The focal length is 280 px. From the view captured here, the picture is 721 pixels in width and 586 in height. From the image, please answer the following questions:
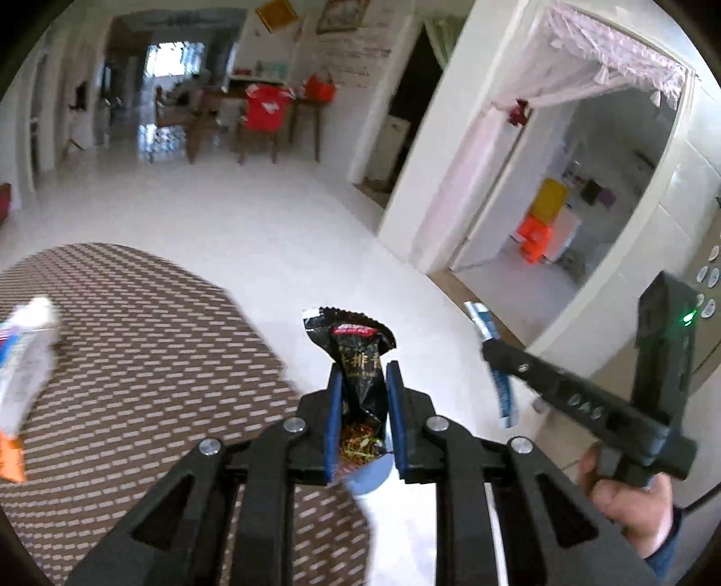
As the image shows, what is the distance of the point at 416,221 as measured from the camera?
1.597 meters

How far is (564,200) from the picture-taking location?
7.155ft

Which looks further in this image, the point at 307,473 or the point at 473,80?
the point at 473,80

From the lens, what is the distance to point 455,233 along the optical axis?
5.270 ft

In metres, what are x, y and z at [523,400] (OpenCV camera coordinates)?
(0.813, 0.495, 1.168)

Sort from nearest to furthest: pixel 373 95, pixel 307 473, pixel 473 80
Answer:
pixel 307 473, pixel 473 80, pixel 373 95

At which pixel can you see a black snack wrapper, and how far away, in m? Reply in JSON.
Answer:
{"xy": [358, 355], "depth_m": 0.117}

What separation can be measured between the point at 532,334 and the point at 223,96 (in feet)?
10.645

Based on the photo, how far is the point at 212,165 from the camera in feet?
6.733

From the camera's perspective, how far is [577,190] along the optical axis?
2.566 m

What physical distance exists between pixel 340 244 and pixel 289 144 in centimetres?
231.7

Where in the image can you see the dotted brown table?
(134, 342)

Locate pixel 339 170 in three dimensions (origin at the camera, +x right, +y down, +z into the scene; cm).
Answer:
(-23.5, -133.5, 257.9)

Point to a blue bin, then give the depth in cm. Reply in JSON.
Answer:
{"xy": [367, 475], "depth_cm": 66.4}

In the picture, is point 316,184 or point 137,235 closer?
point 137,235

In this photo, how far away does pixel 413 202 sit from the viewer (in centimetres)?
156.7

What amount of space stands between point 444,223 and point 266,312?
109.5cm

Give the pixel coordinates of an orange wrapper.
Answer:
[9, 455]

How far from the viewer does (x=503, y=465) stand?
0.062m

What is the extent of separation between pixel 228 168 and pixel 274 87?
852 mm

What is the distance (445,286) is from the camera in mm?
1677
